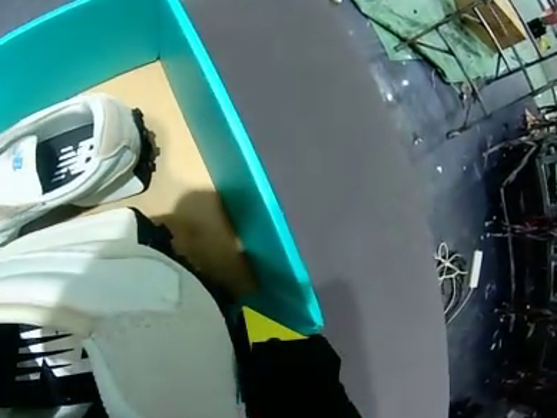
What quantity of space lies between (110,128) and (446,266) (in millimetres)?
1728

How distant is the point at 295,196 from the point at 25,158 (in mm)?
285

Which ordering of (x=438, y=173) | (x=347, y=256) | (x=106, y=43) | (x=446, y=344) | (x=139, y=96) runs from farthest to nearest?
(x=438, y=173)
(x=446, y=344)
(x=347, y=256)
(x=139, y=96)
(x=106, y=43)

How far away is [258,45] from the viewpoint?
34.8 centimetres

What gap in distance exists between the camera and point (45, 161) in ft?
0.71

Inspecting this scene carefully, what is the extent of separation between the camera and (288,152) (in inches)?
14.06

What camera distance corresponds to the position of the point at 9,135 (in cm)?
16.0

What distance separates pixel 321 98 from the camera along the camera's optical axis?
376 millimetres

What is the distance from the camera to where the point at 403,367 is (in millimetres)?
428

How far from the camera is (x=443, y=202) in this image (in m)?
1.53

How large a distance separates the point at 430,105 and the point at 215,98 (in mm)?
1729

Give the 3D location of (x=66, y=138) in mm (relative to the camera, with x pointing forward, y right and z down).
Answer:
(222, -190, -66)

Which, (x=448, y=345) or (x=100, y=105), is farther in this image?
(x=448, y=345)

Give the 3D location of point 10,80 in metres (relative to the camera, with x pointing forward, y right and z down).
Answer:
(0.169, -0.226, -0.115)

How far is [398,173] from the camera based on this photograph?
418 mm

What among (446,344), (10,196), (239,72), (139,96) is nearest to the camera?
(10,196)

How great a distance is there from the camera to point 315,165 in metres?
0.37

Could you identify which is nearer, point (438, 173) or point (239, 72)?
point (239, 72)

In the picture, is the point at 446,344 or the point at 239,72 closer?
the point at 239,72

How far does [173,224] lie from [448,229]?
1.66 metres

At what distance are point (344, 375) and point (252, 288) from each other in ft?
0.68

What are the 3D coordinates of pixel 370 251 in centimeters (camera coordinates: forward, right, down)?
(39.6, 12.5, 5.6)

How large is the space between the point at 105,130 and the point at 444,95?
77.11 inches
